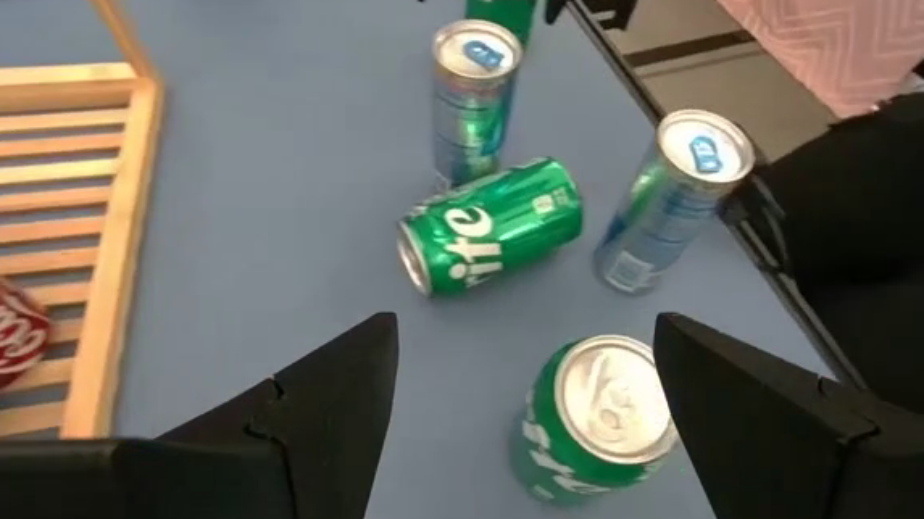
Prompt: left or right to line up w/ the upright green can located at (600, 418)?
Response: Going by the photo, right.

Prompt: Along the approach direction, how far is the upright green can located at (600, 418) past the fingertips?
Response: I'd say 0.081 m.

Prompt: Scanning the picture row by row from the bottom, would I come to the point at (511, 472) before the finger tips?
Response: Yes.

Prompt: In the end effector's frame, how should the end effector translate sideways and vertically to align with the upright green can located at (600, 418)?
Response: The gripper should go 0.040 m to the right and 0.085 m down.

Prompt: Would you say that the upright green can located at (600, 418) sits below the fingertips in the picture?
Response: Yes.

